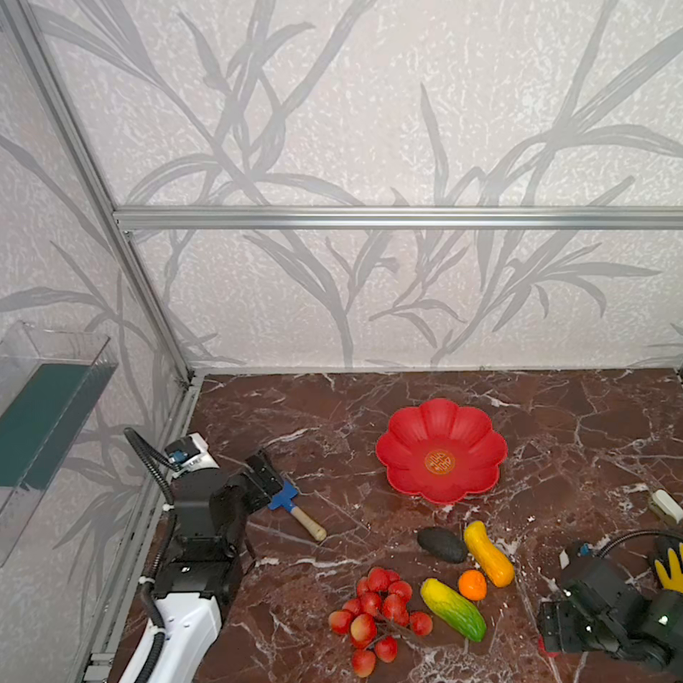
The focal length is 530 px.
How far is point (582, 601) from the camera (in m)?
0.648
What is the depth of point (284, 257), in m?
1.045
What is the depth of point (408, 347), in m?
1.228
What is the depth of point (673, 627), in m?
0.572
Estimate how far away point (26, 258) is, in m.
0.778
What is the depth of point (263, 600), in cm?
89.9
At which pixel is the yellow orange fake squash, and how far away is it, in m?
(500, 568), 0.900 m
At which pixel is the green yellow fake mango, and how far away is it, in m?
(456, 610), 0.845 m
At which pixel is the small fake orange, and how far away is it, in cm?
(472, 583), 87.5 cm
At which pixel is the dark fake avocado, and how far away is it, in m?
(450, 547), 0.911 m
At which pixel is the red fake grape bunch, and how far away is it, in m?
(374, 621), 0.815 m
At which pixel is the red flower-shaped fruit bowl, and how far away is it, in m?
(441, 451), 1.104 m
